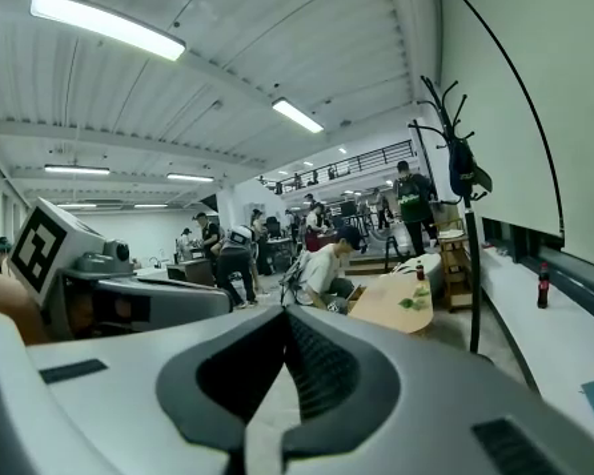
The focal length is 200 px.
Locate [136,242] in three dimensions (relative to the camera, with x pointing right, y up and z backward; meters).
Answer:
(-4.220, -0.251, -4.485)

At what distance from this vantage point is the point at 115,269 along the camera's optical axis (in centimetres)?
14.3

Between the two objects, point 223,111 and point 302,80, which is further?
point 223,111

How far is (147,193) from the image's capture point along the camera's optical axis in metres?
4.566

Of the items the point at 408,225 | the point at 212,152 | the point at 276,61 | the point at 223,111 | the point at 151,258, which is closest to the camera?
the point at 276,61

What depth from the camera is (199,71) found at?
1.457 metres

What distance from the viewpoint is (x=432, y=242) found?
99.95 inches

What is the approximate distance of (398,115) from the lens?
3.232 metres

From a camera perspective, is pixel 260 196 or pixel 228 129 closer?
pixel 228 129

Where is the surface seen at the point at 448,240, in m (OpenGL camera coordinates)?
(1.448, -0.060, -1.704)

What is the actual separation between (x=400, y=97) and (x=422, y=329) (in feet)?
11.952

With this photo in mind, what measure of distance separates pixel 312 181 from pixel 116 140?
162.33 inches

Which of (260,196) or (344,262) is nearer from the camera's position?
(344,262)

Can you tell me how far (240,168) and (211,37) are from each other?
11.443 feet

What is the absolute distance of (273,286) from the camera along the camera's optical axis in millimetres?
3816

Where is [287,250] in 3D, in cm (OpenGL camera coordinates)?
(-24.7, -33.4, -501.3)

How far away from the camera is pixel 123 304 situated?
0.110 m

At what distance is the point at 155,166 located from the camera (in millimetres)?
3837

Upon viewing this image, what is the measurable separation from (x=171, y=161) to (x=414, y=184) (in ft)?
15.765

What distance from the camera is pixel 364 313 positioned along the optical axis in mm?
1243

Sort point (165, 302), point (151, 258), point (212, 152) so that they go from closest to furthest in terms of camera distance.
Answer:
point (165, 302) < point (212, 152) < point (151, 258)

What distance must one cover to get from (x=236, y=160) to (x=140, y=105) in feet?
8.394

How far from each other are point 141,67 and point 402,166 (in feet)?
12.411
